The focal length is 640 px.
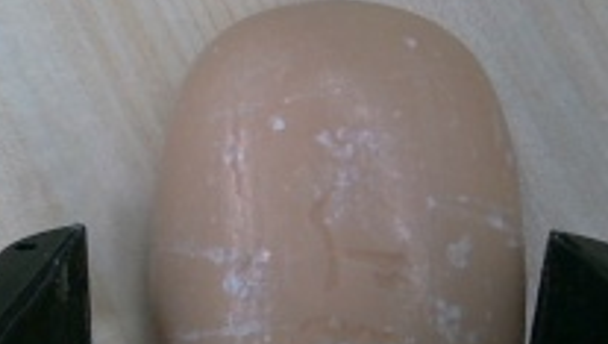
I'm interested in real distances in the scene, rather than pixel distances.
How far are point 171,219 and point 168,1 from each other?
4.4 cm

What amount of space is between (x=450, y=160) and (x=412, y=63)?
0.015m

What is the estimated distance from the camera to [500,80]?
0.399ft

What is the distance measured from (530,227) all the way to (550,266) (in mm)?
30

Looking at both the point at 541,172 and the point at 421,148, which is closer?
the point at 421,148

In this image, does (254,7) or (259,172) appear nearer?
(259,172)

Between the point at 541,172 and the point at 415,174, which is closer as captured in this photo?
the point at 415,174

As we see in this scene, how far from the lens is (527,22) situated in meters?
0.123

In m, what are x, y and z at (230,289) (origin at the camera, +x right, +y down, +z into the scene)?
(-0.010, 0.017, 0.088)

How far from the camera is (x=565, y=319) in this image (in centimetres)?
8.8

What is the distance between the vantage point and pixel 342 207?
90mm

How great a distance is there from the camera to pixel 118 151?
0.114 metres

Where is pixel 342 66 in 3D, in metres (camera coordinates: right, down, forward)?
(0.005, -0.015, 0.094)

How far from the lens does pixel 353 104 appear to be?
0.303 ft

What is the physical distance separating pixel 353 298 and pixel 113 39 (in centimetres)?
6.4

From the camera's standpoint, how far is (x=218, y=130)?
9.2cm

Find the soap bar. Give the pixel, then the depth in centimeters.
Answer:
(342, 274), 8.9 centimeters

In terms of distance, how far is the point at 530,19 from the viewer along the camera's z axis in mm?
123
